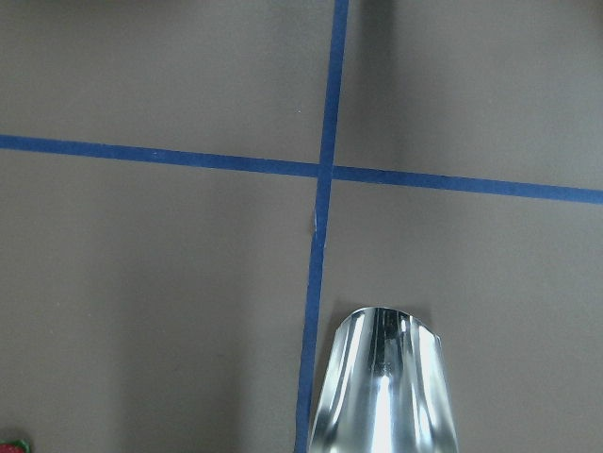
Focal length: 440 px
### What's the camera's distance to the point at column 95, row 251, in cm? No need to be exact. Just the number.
31

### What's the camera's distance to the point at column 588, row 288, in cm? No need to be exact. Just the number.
32

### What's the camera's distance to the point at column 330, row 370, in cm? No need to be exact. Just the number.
31

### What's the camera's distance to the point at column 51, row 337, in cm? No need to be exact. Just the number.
31

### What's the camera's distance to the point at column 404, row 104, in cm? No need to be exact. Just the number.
32

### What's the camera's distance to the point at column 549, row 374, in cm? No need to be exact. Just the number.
32

